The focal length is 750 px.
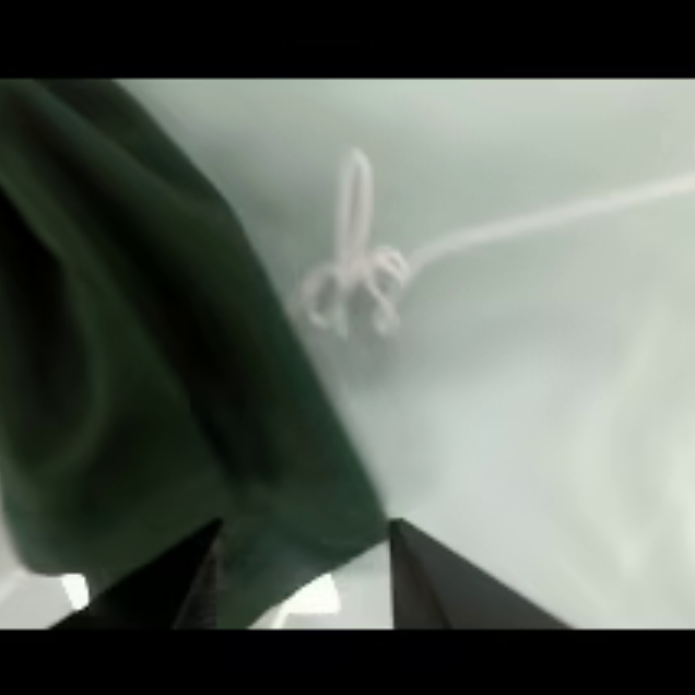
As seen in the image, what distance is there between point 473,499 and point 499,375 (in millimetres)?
39

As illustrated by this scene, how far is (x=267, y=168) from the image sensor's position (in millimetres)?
202

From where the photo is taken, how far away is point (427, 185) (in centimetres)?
18.9

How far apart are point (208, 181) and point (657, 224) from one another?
11.4cm

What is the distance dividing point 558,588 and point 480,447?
0.047 m

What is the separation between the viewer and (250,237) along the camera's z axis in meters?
0.210

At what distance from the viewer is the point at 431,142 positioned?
18.6 centimetres

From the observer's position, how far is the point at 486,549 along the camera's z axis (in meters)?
0.216

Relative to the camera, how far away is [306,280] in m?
0.209

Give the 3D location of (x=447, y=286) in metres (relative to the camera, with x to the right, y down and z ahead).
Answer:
(0.025, -0.015, 0.196)

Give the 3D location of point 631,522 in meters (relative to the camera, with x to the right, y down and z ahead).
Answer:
(0.074, 0.046, 0.199)

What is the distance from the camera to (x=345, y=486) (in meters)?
0.219

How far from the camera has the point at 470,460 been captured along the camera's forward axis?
20.9 cm

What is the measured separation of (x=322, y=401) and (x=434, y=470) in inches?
1.47

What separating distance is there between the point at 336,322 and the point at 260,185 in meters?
0.042

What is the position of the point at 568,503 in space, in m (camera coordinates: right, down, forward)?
(0.059, 0.042, 0.203)

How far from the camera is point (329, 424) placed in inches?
8.50

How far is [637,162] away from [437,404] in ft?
0.251
